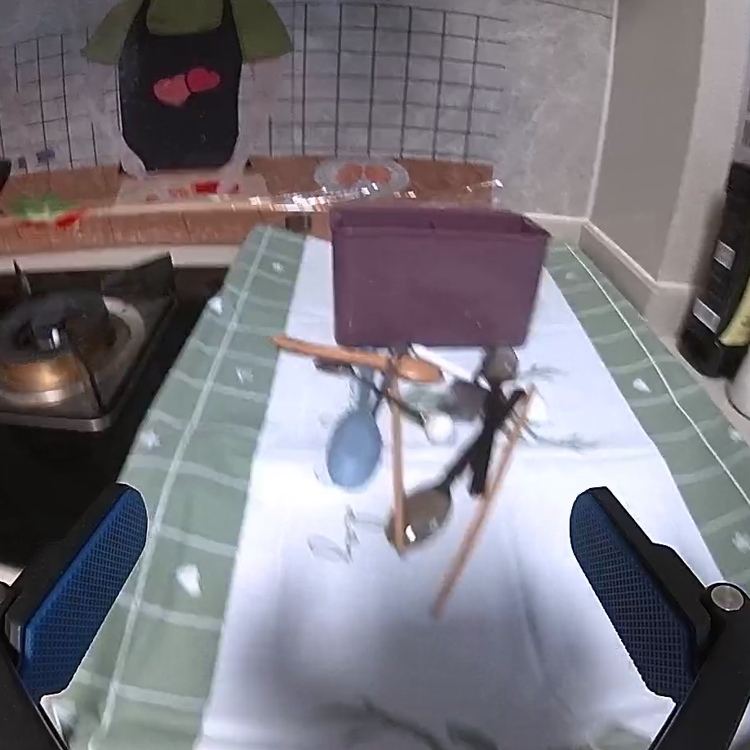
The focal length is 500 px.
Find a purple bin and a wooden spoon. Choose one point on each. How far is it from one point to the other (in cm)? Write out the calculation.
Purple bin: at (424, 275), depth ≈ 41.0 cm
Wooden spoon: at (406, 366), depth ≈ 41.3 cm
Offset in the image plane ≈ 7.7 cm
Depth offset = 41.3 − 41.0 = 0.3 cm
Distance = √(offset in the image plane² + depth offset²) = √(7.7² + 0.3²) = 7.7 cm
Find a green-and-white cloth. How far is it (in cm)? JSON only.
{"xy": [270, 684], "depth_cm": 19.6}
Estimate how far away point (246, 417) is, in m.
0.358
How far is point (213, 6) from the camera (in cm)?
48.6
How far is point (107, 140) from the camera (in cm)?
56.8
